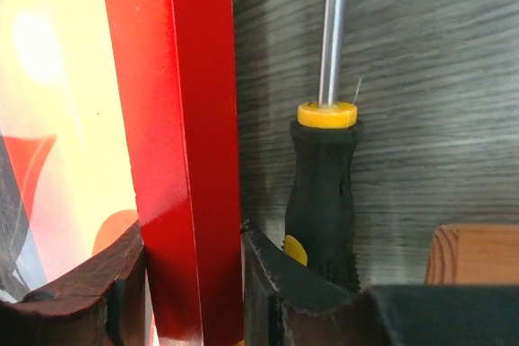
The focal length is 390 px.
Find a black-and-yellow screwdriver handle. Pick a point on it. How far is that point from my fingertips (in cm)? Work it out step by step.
Where the fingertips would meet: pixel (196, 225), depth ~ 14.9 cm
Black-and-yellow screwdriver handle: pixel (318, 245), depth ~ 11.9 cm
Forward = object depth - fingertip depth = 11.9 - 14.9 = -3.0 cm
Right of the fingertips ~ 3.8 cm
Down from the fingertips ~ 0.2 cm
Total distance = sqrt(forward**2 + right**2 + down**2) = sqrt((-3.0)**2 + 3.8**2 + 0.2**2) = 4.8 cm
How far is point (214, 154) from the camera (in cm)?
10.2
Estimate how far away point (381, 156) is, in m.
0.120
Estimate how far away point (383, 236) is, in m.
0.130
